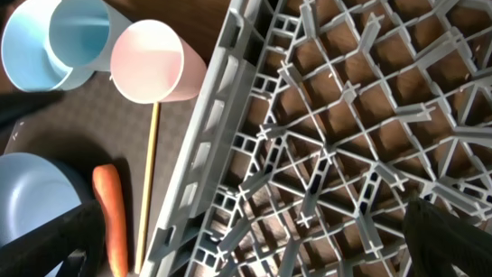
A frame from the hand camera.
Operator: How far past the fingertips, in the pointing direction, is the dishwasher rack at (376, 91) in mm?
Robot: 206mm
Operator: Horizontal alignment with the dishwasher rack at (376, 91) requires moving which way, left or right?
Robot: right
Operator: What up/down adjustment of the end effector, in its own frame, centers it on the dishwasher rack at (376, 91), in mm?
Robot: 28mm down
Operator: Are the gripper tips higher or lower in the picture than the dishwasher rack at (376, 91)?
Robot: lower
